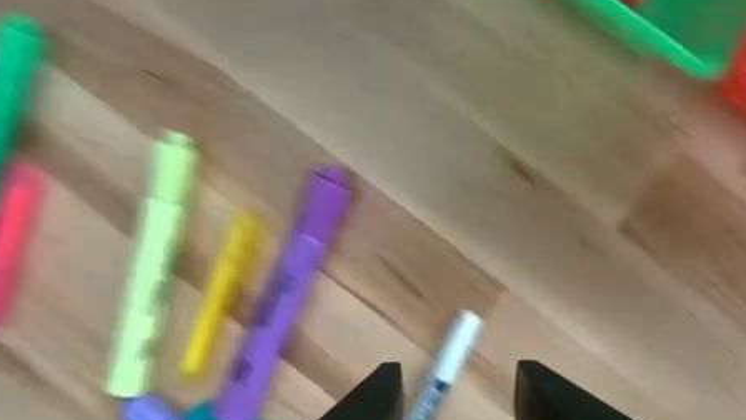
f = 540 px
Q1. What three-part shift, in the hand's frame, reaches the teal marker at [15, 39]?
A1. Left by 180 millimeters / up by 77 millimeters / forward by 156 millimeters

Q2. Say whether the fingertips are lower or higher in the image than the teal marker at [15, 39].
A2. Lower

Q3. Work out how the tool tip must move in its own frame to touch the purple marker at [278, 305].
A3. Left by 67 millimeters / down by 30 millimeters / forward by 116 millimeters

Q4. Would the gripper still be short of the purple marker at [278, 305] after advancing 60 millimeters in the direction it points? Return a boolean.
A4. True

